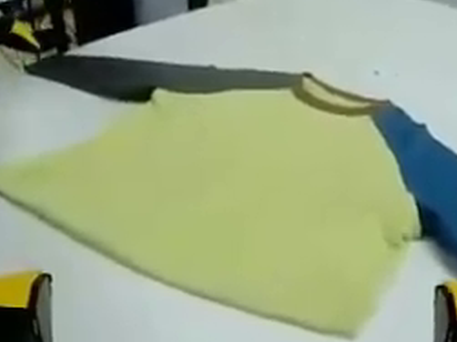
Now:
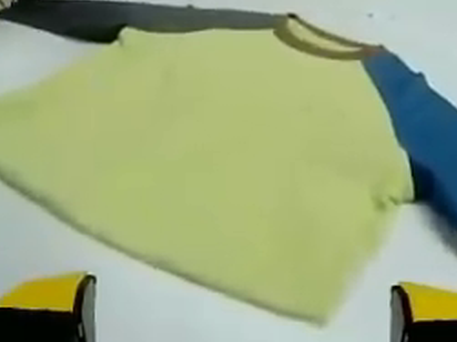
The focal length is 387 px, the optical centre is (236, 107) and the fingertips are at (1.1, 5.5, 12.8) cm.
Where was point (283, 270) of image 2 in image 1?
[316, 297]
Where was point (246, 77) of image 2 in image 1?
[270, 134]
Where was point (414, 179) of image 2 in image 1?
[421, 219]
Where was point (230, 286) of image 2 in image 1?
[273, 311]
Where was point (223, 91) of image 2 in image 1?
[251, 148]
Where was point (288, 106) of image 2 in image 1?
[309, 160]
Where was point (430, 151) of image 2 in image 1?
[435, 195]
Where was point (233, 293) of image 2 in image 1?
[276, 317]
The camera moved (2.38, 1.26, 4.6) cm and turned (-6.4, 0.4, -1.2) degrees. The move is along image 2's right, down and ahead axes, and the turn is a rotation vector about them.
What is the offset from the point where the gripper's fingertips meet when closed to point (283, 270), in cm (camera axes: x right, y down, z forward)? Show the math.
In image 1: (316, 297)
Lens distortion: too large to triangulate
Estimated depth ≈ 19.6 cm
Right of the camera ≈ 2.6 cm
Down from the camera ≈ 8.9 cm
From the fingertips = (right, down, depth) - fingertips = (2.6, 8.9, 19.6) - (1.1, 5.5, 12.8) = (1.5, 3.4, 6.8) cm
Would closing now pinch that exact spot? no
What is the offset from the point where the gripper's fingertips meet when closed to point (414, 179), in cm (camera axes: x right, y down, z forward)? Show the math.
In image 1: (421, 219)
Lens distortion: too large to triangulate
Estimated depth ≈ 23.8 cm
Right of the camera ≈ 12.0 cm
Down from the camera ≈ 4.8 cm
From the fingertips = (right, down, depth) - fingertips = (12.0, 4.8, 23.8) - (1.1, 5.5, 12.8) = (10.9, -0.7, 11.0) cm
Would closing now pinch that exact spot? no
